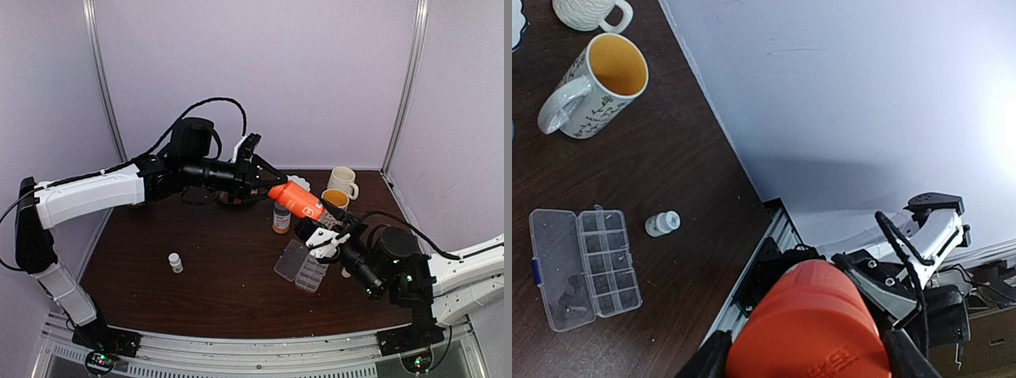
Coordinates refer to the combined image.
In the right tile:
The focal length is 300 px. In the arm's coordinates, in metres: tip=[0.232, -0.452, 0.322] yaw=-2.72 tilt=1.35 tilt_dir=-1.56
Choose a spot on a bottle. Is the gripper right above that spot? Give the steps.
Bottle: at (809, 335)
Spot straight below the gripper: (550, 333)
Offset right in the picture ~ -0.017 m (measured parallel to the ground, though from here the point appears right of the landing spot)
Offset up in the picture ~ 0.000 m
Picture right, in the arm's axes = (cos(yaw), sin(yaw)) = (cos(-2.72), sin(-2.72)) = (-0.912, -0.409)
Picture up, in the arm's axes = (-sin(yaw), cos(yaw)) = (0.409, -0.912)
Move = offset right * picture right + offset up * picture up = -0.017 * (-0.912, -0.409) + 0.000 * (0.409, -0.912) = (0.016, 0.007) m
New position = tip + move = (0.232, -0.452) + (0.016, 0.007) = (0.248, -0.445) m
Length of the move = sqrt(0.016**2 + 0.007**2) = 0.017 m
Lined up (within 0.02 m)? 0.017 < 0.02, so yes
